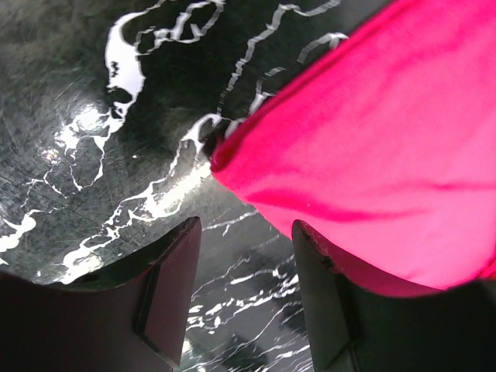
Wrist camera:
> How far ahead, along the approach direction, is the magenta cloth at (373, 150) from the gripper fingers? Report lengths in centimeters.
About 7.1 cm, forward only.
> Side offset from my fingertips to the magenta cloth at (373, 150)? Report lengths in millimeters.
Close to 86 mm to the right.
